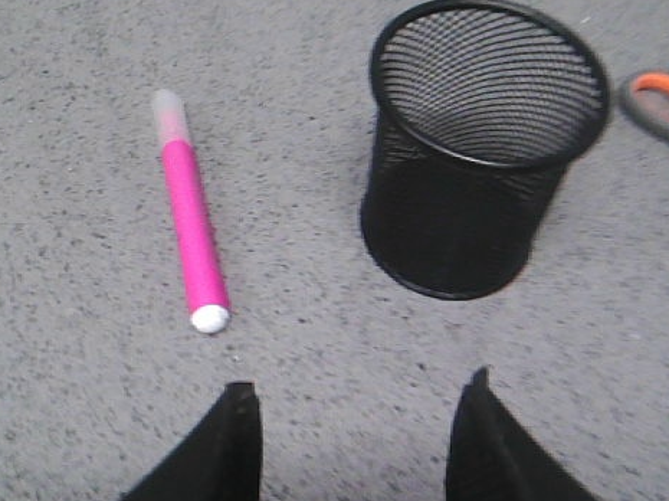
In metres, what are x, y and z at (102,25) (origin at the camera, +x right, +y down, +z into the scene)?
(-0.128, -0.125, 0.398)

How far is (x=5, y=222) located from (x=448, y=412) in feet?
0.69

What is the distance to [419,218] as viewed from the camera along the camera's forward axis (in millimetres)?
280

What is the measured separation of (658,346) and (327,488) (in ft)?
0.51

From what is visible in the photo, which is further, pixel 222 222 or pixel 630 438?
pixel 222 222

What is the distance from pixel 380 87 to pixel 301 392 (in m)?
0.12

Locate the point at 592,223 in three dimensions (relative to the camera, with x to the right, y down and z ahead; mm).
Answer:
(126, -13, 342)

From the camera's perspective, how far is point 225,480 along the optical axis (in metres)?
0.09

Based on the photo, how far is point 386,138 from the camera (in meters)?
0.26

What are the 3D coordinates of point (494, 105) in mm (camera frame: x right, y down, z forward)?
(67, -61, 294)

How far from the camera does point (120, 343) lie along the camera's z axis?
0.965 feet

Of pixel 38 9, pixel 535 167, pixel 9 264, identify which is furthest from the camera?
pixel 38 9

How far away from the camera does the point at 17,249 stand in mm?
316

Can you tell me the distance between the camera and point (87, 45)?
1.276 ft

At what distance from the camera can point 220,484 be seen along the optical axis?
8.4 cm

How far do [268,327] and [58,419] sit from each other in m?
0.09

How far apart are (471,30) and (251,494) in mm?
227

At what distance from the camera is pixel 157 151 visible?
351mm

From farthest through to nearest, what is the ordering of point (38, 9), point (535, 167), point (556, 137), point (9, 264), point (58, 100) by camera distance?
point (38, 9), point (58, 100), point (9, 264), point (556, 137), point (535, 167)

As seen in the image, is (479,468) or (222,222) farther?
(222,222)

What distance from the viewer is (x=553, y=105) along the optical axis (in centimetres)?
27.6

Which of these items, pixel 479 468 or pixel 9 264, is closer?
pixel 479 468

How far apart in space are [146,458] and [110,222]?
0.11 metres
